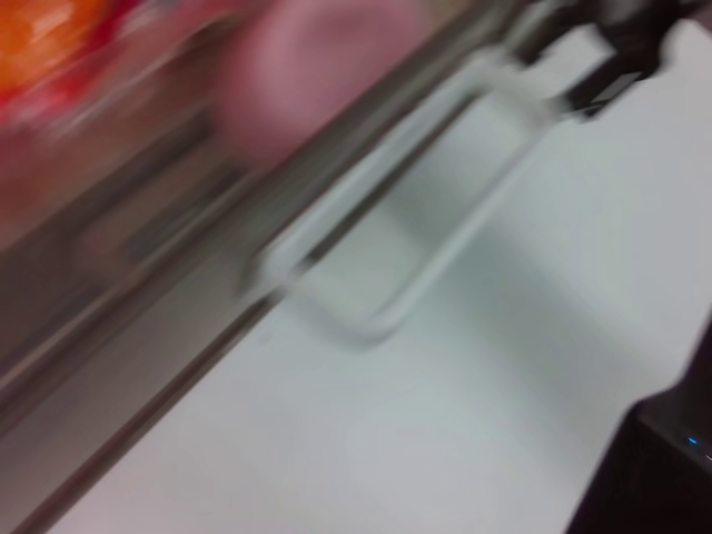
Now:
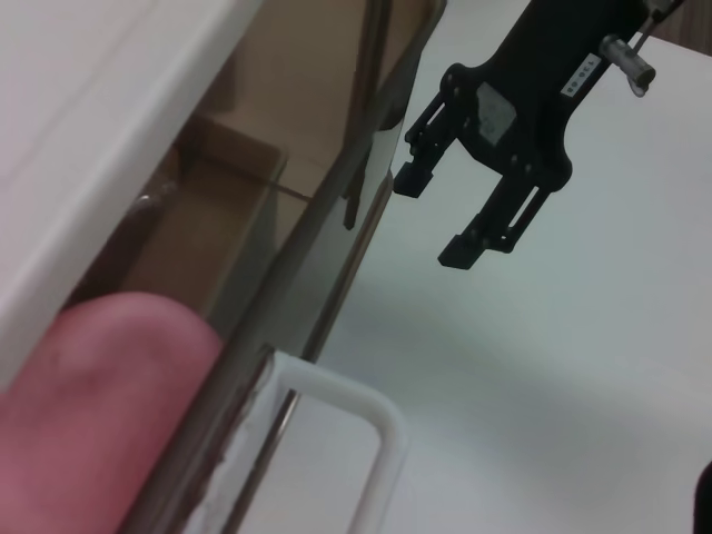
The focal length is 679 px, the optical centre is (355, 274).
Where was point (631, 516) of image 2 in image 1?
[550, 393]
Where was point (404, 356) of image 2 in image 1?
[403, 209]
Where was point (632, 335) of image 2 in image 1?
[601, 259]
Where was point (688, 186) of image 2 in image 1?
[692, 159]
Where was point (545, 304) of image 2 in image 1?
[537, 210]
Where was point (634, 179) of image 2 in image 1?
[648, 139]
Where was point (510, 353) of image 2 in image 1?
[493, 237]
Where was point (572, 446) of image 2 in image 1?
[519, 325]
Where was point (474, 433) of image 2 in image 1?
[442, 287]
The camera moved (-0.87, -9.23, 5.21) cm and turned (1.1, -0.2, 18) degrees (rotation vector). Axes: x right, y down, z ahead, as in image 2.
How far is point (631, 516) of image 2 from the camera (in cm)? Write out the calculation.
Match in image 1: (550, 393)
Lens distortion: small
Corrected for the turn = (550, 393) rotated by (-1.1, 0.2, -18) degrees = (582, 340)
Parallax in y = 340 − 516 = -176 px
Pixels from centre = 340 − 274 = 66 px
Depth = (focal length × move down − pixels from centre × move ahead) / parallax = (679 × (-9.23) − 66 × 5.21) / (-176) = (-6267.17 − 343.86) / (-176) = -6611.03 / (-176) = 37.6 cm
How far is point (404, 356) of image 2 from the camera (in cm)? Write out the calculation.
Match in image 1: (403, 209)
Lens distortion: small
Corrected for the turn = (403, 209) rotated by (-1.1, 0.2, -18) degrees = (385, 210)
Parallax in y = 210 − 356 = -146 px
Pixels from centre = 210 − 274 = -64 px
Depth = (focal length × move down − pixels from centre × move ahead) / parallax = (679 × (-9.23) − (-64) × 5.21) / (-146) = (-6267.17 − (-333.44)) / (-146) = -5933.73 / (-146) = 40.6 cm
